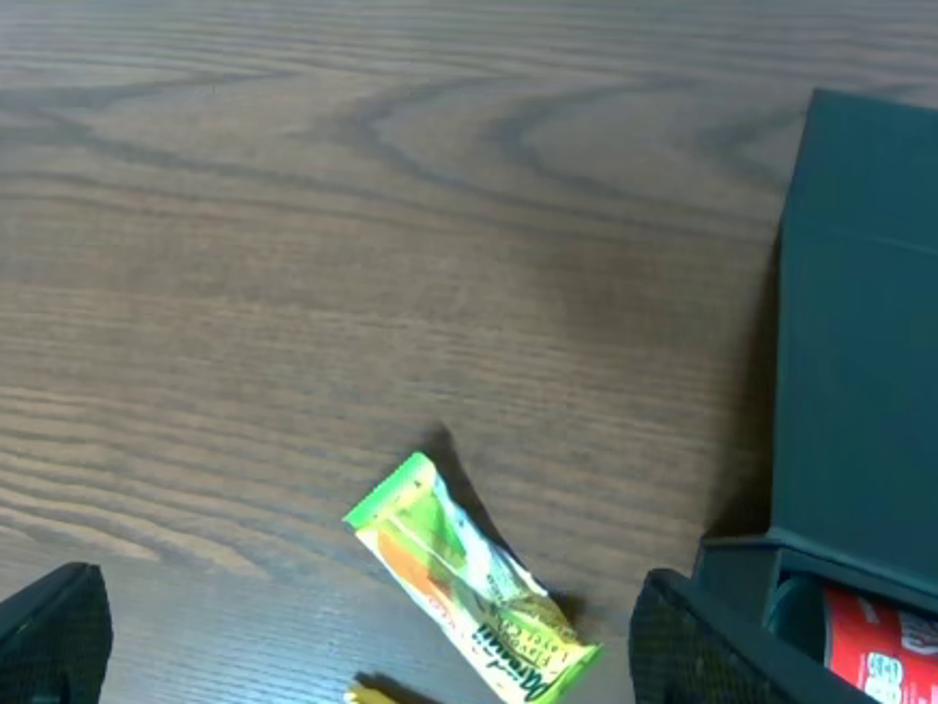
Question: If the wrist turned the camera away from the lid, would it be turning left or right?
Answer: Left

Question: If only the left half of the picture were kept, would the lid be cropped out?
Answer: Yes

